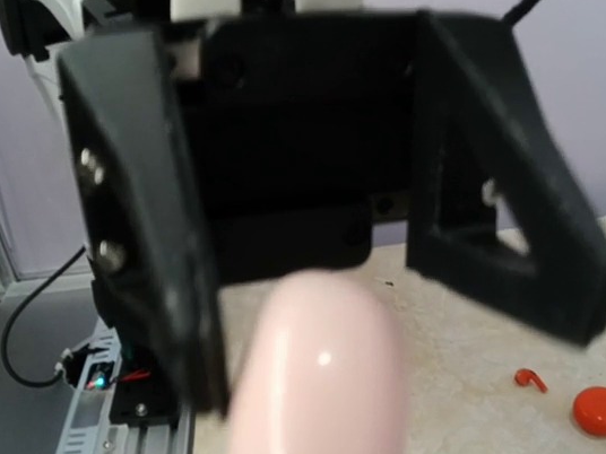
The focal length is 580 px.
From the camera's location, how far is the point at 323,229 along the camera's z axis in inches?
5.73

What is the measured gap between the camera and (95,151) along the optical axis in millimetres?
103

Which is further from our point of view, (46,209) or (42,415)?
(46,209)

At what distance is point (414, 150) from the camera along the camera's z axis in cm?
14.2

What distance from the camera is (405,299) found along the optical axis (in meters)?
0.661

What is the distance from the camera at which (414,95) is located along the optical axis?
13.8cm

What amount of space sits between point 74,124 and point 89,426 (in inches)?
19.77

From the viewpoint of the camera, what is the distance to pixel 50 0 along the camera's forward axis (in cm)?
36.0

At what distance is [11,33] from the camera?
0.422m

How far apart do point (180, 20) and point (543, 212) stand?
0.093 m

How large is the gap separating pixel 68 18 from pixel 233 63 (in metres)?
0.257

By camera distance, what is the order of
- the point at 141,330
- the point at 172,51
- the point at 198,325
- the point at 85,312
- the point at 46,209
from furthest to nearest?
the point at 46,209 > the point at 85,312 > the point at 172,51 > the point at 141,330 > the point at 198,325

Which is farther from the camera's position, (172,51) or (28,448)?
(28,448)

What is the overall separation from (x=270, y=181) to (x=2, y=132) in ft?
2.220

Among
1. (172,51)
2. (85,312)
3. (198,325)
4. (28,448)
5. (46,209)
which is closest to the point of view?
(198,325)

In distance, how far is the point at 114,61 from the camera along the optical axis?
101mm

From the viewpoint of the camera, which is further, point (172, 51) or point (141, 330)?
point (172, 51)

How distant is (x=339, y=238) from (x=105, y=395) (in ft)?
1.634

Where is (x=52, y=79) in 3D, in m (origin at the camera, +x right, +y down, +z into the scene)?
(-0.206, -0.122, 0.444)

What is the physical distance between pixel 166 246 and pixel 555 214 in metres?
0.060

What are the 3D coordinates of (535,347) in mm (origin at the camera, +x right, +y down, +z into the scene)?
(240, 124, 564)

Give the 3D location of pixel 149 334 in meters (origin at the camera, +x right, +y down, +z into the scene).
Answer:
(-0.028, 0.020, 0.104)

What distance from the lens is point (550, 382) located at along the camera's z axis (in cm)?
51.9
